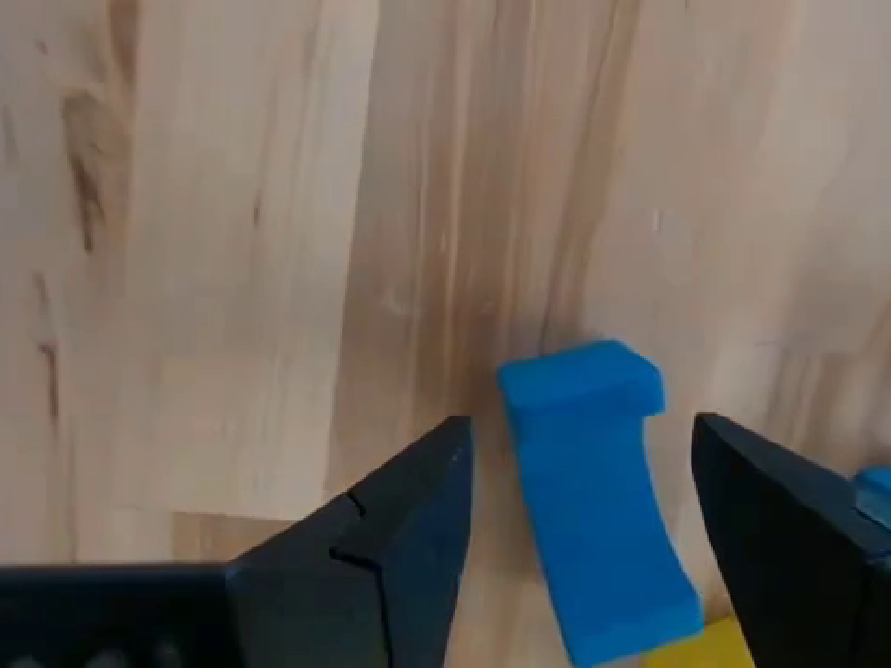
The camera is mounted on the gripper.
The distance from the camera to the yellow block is 0.16 m.
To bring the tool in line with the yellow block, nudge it right.
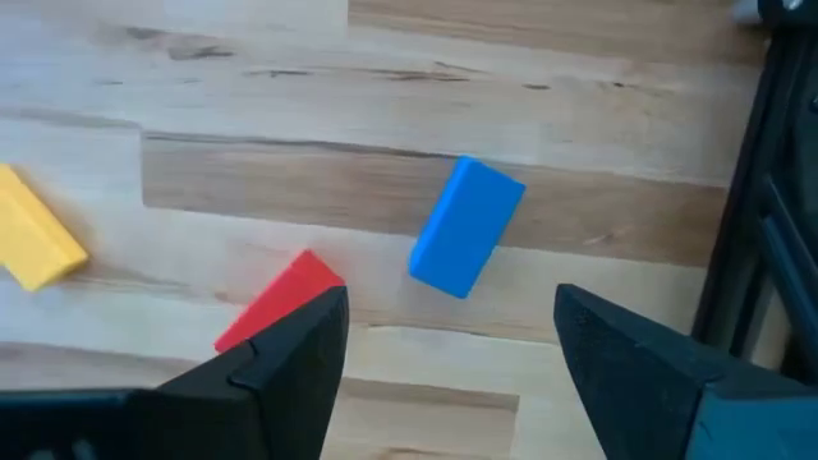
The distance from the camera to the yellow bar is 0.21 m.
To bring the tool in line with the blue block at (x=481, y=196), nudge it right.
